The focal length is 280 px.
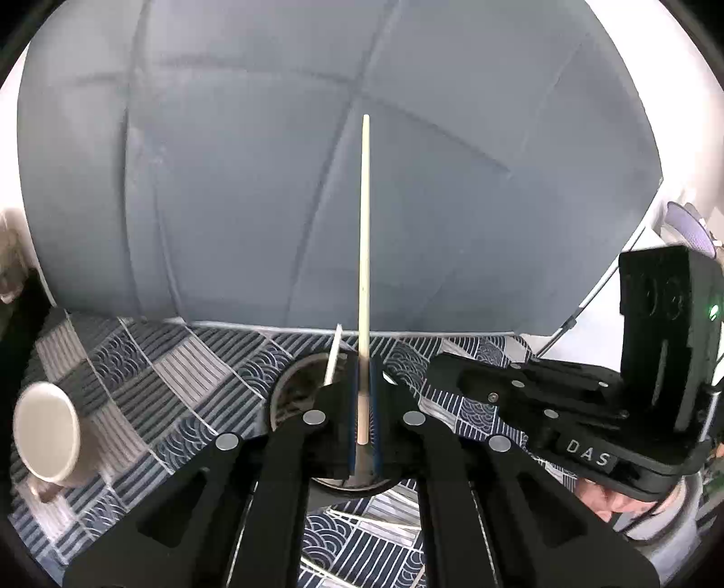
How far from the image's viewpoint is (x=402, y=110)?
0.203 meters

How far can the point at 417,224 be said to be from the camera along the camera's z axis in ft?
0.990

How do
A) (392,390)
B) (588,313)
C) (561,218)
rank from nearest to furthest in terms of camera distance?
(392,390), (561,218), (588,313)

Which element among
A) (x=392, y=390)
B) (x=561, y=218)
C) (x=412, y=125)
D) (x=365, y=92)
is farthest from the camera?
(x=561, y=218)

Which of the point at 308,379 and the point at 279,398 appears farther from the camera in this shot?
the point at 308,379

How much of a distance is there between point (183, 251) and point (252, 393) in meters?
0.181

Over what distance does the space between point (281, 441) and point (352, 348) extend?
346 millimetres

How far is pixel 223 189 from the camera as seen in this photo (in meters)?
0.218

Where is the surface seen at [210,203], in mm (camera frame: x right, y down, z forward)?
(-141, -85, 223)

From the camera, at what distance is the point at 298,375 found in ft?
0.583

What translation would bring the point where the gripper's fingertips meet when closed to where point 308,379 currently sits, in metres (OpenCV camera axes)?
(-0.037, 0.025, 0.056)

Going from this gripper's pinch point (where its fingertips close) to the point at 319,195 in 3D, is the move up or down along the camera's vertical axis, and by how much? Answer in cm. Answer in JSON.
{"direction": "up", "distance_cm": 12.8}

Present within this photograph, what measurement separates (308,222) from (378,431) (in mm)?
231

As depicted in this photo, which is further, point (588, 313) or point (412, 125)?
point (588, 313)

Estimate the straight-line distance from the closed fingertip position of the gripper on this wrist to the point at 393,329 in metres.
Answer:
0.328

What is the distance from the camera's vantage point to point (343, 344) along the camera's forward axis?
0.410 m

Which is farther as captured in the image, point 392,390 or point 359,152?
point 359,152

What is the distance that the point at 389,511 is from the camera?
0.821 feet

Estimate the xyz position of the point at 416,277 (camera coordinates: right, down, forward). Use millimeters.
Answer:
(72, -24, 365)

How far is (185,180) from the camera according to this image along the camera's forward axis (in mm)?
199

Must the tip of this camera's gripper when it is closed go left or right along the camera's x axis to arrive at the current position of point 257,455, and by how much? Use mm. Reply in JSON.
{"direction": "left", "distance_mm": 30}

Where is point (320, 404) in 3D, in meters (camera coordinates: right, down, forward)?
(-0.014, 0.037, 0.088)

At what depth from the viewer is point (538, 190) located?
301 mm

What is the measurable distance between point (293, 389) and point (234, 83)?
0.765 feet

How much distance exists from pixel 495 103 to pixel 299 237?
251 mm

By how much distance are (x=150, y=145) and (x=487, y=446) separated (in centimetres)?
29.4

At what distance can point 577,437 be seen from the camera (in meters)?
0.071
